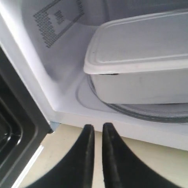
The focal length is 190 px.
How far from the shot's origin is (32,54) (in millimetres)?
238

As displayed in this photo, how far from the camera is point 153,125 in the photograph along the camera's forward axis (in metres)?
0.226

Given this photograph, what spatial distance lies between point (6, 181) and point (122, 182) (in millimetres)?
237

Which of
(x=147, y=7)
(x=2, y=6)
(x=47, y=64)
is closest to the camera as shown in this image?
(x=2, y=6)

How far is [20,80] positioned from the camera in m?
0.245

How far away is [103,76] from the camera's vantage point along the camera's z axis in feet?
0.695

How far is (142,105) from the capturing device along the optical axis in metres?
0.248

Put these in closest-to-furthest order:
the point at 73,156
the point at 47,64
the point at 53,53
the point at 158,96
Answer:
the point at 73,156
the point at 158,96
the point at 47,64
the point at 53,53

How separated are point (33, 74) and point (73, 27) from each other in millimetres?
160

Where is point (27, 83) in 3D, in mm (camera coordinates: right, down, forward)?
(-86, -14, 253)

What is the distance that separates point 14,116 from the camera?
25.0 cm

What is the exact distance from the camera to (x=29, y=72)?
242 millimetres

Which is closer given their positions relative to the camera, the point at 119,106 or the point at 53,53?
the point at 119,106

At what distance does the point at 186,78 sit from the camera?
201mm

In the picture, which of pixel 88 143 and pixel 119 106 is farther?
pixel 119 106

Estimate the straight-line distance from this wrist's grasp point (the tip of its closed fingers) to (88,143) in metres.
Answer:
0.031

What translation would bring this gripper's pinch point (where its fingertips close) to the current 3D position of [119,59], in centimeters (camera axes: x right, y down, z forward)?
(2.7, -6.6, 9.3)

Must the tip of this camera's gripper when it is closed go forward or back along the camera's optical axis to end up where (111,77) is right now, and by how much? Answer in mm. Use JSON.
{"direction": "forward", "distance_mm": 89}

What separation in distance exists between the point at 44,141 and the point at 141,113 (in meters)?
0.166

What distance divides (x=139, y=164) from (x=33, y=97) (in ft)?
0.718

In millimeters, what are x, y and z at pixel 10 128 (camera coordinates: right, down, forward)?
(-110, 46, 261)

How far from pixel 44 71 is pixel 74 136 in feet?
0.385

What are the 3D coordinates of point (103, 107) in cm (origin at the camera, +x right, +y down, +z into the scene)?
(1.3, 1.9, 26.6)

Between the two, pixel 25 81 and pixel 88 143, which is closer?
pixel 88 143

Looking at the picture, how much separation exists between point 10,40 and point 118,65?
0.404ft

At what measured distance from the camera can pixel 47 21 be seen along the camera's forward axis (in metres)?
0.297

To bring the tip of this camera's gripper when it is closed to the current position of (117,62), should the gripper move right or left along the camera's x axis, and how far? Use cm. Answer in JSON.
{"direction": "right", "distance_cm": 2.4}
